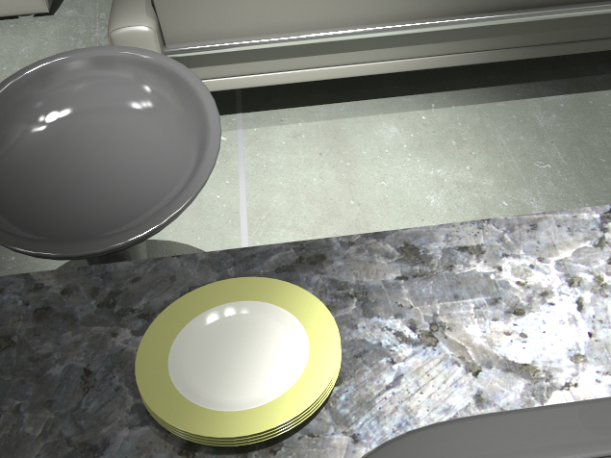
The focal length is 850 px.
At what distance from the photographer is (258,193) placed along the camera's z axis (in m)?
2.72

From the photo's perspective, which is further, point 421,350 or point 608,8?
point 608,8

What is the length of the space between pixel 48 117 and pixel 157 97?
20cm

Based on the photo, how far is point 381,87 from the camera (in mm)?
3139

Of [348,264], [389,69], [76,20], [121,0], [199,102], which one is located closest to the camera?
[348,264]

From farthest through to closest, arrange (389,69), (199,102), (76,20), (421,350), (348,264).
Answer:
(76,20)
(389,69)
(199,102)
(348,264)
(421,350)

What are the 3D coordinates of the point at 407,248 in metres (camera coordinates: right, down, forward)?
(0.13, 0.02, 1.05)

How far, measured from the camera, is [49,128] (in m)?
1.59

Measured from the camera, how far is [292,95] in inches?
124

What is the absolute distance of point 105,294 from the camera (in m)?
1.04

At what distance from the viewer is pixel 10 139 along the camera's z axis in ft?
5.10

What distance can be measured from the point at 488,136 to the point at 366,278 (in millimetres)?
1955

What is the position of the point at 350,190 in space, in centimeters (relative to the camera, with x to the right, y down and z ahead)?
(14, -12, 270)

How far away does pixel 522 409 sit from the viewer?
2.83 feet

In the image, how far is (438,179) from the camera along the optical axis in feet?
8.88

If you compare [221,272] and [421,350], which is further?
[221,272]

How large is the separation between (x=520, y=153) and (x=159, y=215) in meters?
1.69

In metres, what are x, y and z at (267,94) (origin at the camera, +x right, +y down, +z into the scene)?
(-0.14, -0.50, 3.15)

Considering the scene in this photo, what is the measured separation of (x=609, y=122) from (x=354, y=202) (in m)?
0.96

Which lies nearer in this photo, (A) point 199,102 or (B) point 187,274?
(B) point 187,274

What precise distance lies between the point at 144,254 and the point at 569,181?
5.06ft

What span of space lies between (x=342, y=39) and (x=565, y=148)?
825 millimetres

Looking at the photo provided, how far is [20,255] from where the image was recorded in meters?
2.59
